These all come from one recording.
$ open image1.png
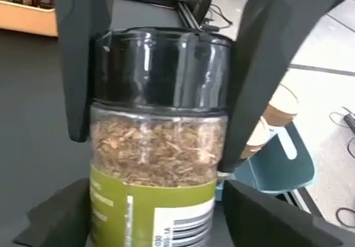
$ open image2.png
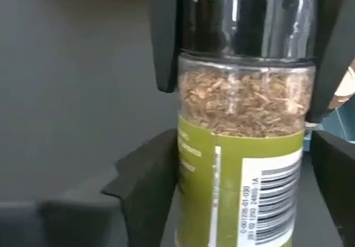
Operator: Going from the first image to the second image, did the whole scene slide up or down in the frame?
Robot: Up
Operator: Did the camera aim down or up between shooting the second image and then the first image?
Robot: Up
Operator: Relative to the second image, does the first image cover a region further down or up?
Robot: Up
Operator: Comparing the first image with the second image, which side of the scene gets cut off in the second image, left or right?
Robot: Right
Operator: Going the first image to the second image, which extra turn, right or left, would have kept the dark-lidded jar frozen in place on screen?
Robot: Right
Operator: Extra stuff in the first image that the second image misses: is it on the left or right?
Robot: Right
